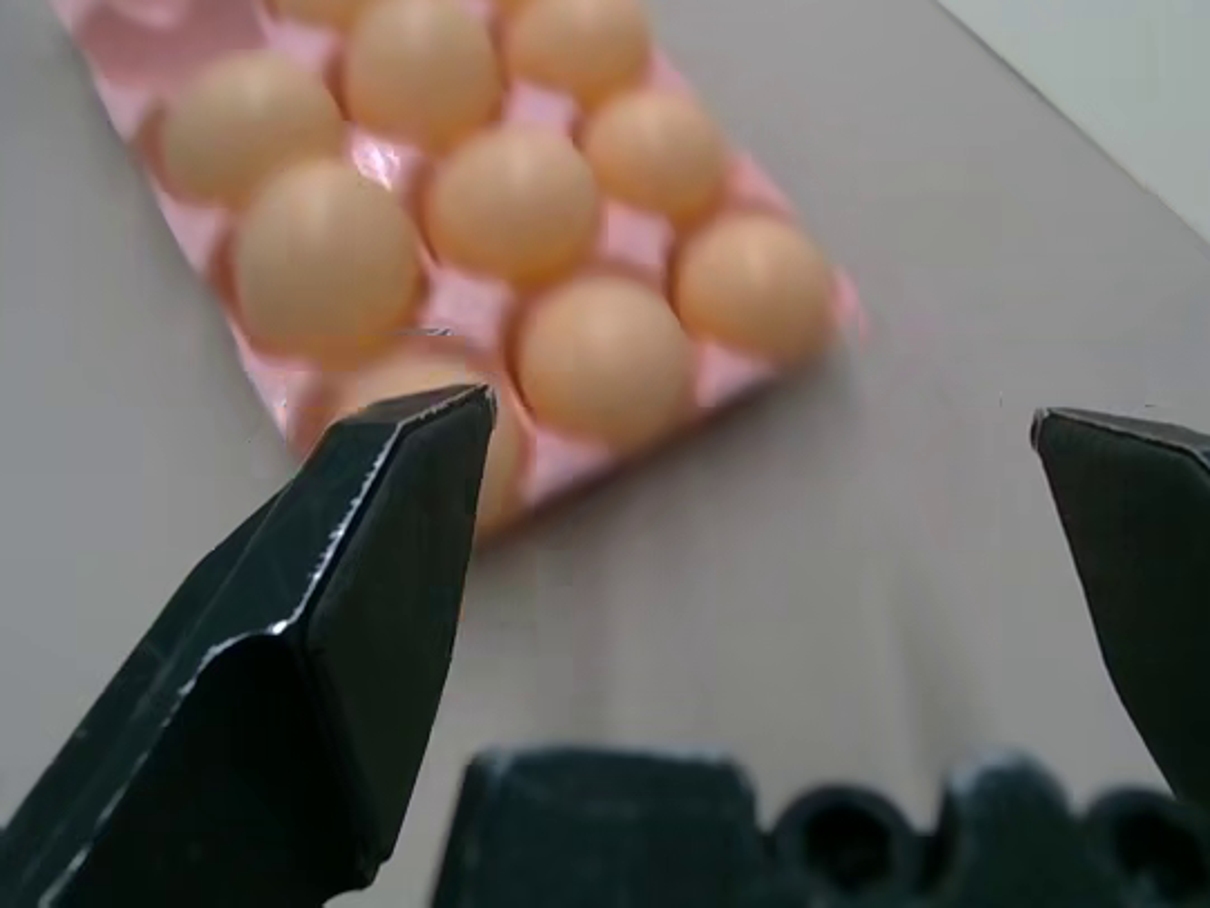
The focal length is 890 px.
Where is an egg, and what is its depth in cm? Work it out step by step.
Position in the image: (251, 115)
Endpoints: (162, 170), (321, 83)
Span in the image = √((321 − 162)² + (170 − 83)²) = 181 px
True span ≈ 4.1 cm
Distance from the camera = focal length × true span ÷ span in the image = 890 × 4.1 ÷ 181 = 20.2 cm
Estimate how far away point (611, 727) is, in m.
0.176
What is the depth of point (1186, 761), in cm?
7.4
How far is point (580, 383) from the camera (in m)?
0.184
